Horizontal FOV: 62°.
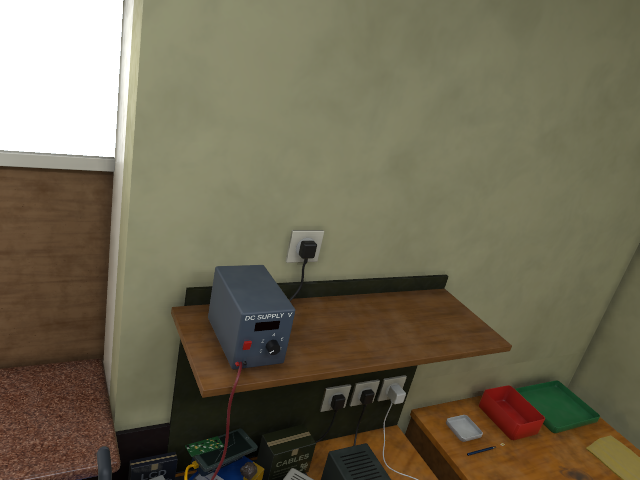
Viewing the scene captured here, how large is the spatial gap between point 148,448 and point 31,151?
756mm

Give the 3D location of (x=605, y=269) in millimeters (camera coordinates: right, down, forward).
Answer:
(1016, 105, 1880)

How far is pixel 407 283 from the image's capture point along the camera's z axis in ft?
4.76

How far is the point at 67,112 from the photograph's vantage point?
1128mm

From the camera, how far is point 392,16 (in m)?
1.09

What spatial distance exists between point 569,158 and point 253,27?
3.343 ft

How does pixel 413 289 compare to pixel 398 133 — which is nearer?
pixel 398 133

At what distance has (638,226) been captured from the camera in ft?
6.06

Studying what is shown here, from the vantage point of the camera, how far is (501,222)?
1524 millimetres

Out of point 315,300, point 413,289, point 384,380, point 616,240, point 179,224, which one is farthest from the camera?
point 616,240

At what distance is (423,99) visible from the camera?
3.982ft

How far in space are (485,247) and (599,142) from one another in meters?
0.46

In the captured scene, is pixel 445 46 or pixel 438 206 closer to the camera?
pixel 445 46

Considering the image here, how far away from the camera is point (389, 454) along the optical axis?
5.267ft

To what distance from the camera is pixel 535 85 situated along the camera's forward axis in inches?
52.86

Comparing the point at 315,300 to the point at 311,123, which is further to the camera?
the point at 315,300

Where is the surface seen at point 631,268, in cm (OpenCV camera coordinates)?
(113.5, 10.4, 192.5)

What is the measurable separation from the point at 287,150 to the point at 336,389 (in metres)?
0.74

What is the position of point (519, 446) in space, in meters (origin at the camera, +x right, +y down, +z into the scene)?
(0.639, 0.662, 1.692)

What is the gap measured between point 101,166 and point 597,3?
125.8cm

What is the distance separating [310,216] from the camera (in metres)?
1.22

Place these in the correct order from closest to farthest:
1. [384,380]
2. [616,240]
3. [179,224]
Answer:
[179,224] < [384,380] < [616,240]

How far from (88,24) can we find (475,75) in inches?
33.72
